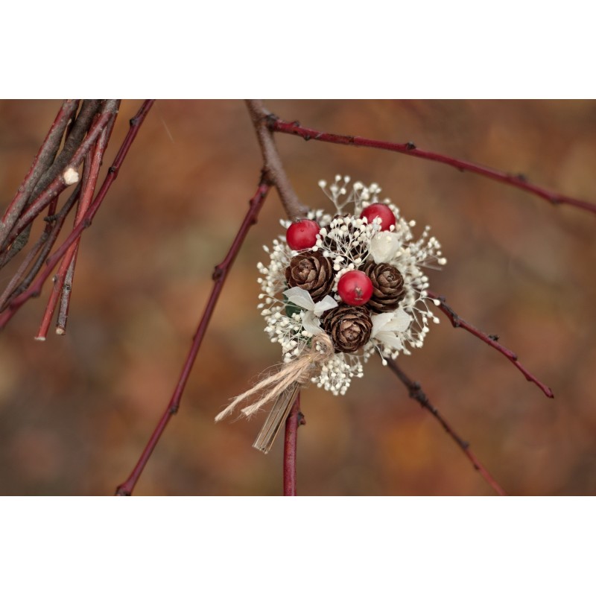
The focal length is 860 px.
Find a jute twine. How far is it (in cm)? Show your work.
Position in the image: (285, 376)
Edge pixels: (215, 421), (331, 343)
Span in the image = √((331 - 215)² + (421 - 343)²) = 140 px
Physical span ≈ 4.8 cm
Distance = focal length × physical span / span in the image = 860 × 4.8 / 140 = 29.5 cm
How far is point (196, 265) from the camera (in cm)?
41.1
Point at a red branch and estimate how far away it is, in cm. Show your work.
Position in the image: (196, 339)
Edge pixels: (127, 495), (265, 182)
Span in the image = √((265 - 127)² + (495 - 182)²) = 342 px
Physical span ≈ 12.9 cm
Distance = focal length × physical span / span in the image = 860 × 12.9 / 342 = 32.4 cm
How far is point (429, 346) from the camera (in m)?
0.415
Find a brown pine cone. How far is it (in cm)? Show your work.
Position in the image: (384, 286)
Edge pixels: (379, 263), (390, 311)
Span in the image = √((390 - 379)² + (311 - 263)²) = 49 px
Physical span ≈ 1.7 cm
Distance = focal length × physical span / span in the image = 860 × 1.7 / 49 = 29.8 cm
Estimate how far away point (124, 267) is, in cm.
40.2
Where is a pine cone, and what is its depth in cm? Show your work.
Position in the image: (311, 273)
Edge pixels: (292, 258), (330, 289)
Span in the image = √((330 - 292)² + (289 - 258)²) = 49 px
Physical span ≈ 1.7 cm
Distance = focal length × physical span / span in the image = 860 × 1.7 / 49 = 29.8 cm
